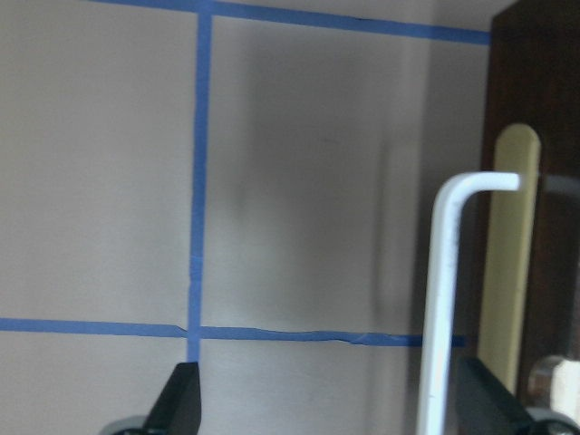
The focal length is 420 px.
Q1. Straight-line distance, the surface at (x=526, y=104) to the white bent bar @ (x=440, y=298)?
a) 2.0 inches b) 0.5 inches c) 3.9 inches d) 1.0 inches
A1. c) 3.9 inches

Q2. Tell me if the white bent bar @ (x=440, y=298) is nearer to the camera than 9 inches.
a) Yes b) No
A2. a) Yes

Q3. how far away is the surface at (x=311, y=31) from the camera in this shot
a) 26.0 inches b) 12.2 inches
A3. b) 12.2 inches

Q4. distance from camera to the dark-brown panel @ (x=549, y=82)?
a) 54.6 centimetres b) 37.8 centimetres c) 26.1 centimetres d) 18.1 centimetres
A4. d) 18.1 centimetres

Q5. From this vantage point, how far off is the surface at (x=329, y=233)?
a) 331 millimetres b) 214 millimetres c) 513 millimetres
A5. a) 331 millimetres

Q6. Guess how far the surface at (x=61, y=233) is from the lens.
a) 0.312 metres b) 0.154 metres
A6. a) 0.312 metres

